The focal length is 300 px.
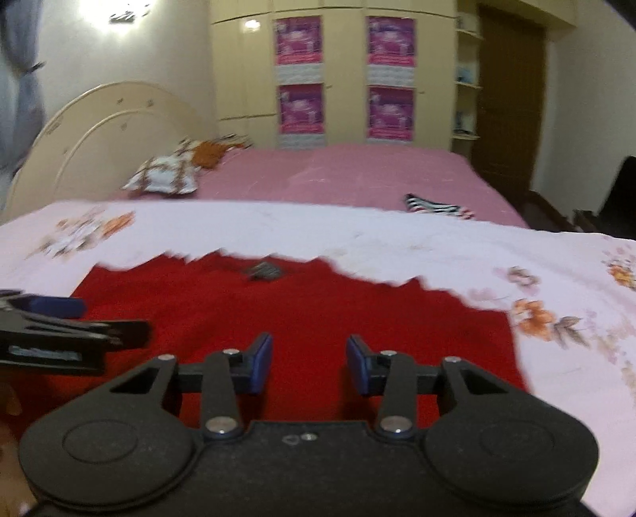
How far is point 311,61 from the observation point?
6.392 ft

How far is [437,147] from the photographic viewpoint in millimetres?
2191

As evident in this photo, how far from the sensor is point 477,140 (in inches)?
94.39

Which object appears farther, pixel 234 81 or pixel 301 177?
pixel 234 81

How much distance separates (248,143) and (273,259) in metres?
2.401

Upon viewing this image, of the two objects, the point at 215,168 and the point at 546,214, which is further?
the point at 546,214

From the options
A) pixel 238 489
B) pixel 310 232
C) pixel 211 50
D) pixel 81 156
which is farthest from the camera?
pixel 211 50

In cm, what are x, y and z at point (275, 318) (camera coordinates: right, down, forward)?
(-2.7, 3.6, 22.2)

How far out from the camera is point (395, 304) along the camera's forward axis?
9.09 inches

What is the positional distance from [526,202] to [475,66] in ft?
4.939

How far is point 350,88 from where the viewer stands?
2.040 m

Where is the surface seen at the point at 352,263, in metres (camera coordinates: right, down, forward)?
(0.043, -0.008, 0.310)

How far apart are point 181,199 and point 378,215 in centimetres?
116.3

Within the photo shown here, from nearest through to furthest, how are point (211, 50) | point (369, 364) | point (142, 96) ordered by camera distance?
point (369, 364) → point (142, 96) → point (211, 50)

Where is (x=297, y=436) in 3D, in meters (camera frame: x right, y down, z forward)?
(-0.003, 0.034, 0.055)

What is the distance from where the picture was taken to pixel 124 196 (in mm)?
1239

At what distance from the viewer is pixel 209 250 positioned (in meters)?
0.345

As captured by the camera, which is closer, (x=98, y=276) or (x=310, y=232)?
(x=98, y=276)

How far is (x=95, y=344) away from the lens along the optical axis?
0.115m

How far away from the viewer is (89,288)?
248 mm

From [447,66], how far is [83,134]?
2525 mm

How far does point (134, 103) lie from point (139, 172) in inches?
20.42

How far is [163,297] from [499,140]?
10.601ft
